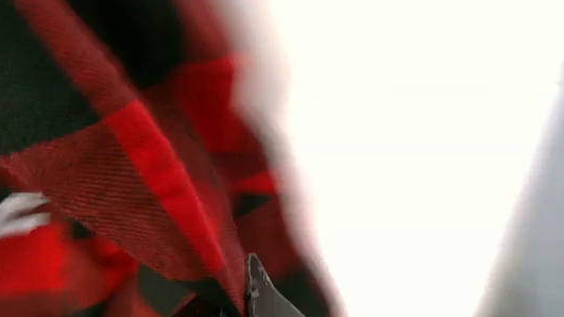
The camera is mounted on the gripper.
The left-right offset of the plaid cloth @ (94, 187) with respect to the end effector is 4 cm left.
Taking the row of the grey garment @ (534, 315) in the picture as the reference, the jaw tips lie above it.
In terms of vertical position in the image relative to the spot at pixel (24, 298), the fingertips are further up.
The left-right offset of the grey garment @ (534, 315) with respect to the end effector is 16 cm right.
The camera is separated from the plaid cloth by 11 cm.
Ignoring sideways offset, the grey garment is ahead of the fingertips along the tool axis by 2 cm.
